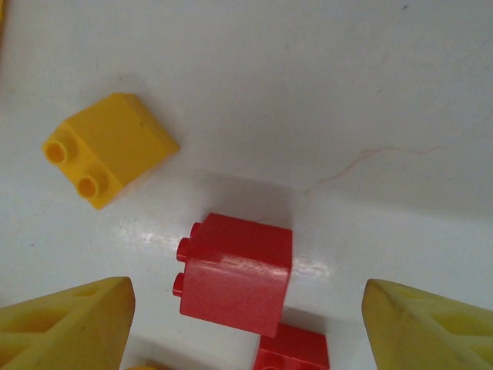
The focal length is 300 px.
Which way the yellow lego seen at (113, 140) moves to reach the red lego seen at (232, 285), left or right in the image: right.
Toward the yellow lego seen at (113, 140), the red lego seen at (232, 285) must move in the image in this vertical direction: up.
